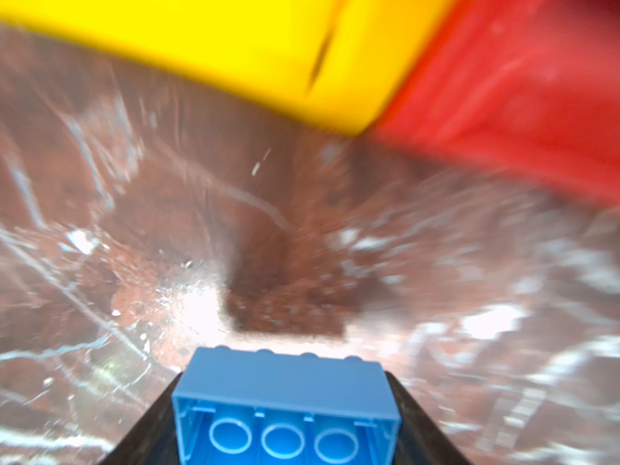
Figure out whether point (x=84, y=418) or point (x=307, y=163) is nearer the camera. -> point (x=307, y=163)
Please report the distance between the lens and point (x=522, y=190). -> around 10.4 centimeters
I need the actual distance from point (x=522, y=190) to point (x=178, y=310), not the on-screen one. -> around 14.2 centimeters
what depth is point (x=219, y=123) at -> around 9.0 centimeters
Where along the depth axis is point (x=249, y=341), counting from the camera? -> around 11.6 centimeters
